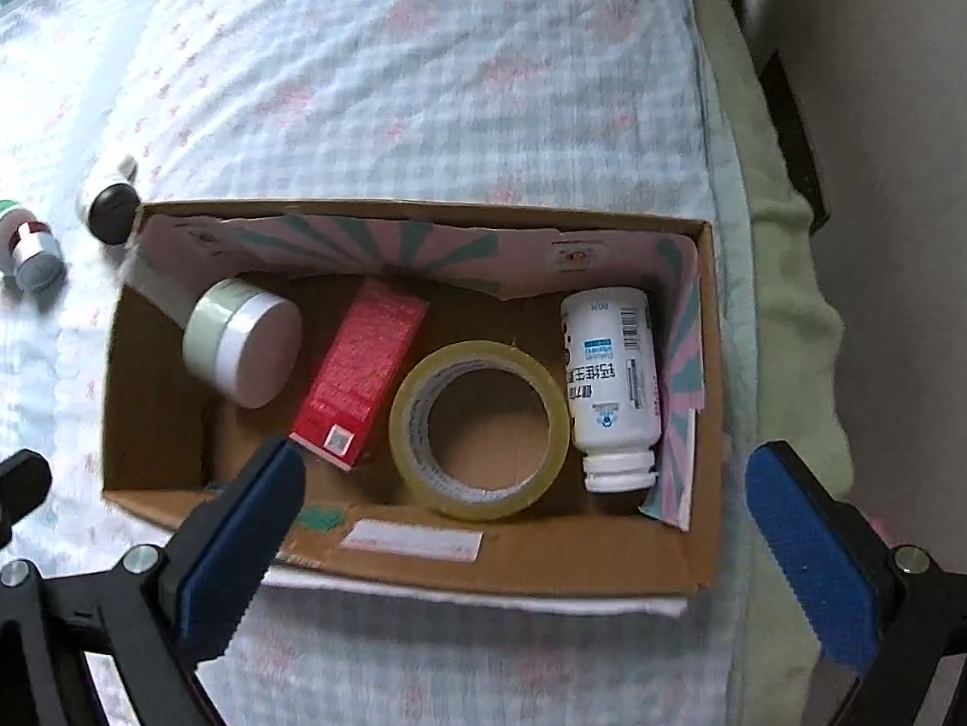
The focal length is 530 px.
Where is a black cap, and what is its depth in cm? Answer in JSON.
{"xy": [109, 203], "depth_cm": 31.4}
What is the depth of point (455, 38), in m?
0.374
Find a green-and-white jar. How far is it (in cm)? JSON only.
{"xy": [243, 342], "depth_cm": 25.1}
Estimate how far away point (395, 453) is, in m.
0.261
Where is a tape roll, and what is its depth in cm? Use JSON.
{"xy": [481, 430], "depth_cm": 30.0}
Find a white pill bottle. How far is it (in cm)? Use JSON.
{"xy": [611, 389], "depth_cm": 25.6}
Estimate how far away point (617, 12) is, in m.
0.378
